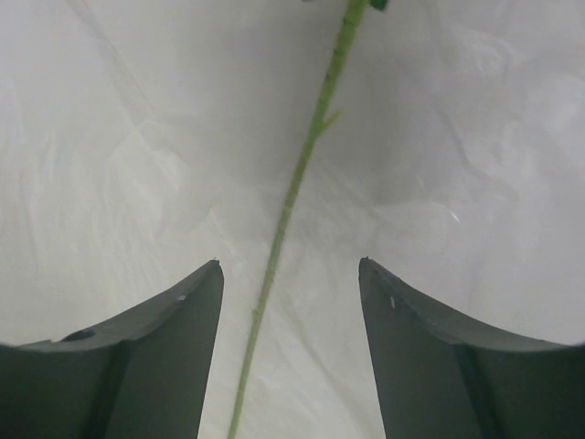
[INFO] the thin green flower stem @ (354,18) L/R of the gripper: Right
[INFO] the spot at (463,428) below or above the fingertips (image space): Below
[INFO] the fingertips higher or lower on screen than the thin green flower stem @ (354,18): Lower
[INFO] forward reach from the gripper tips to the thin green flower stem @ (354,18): 7.1 centimetres
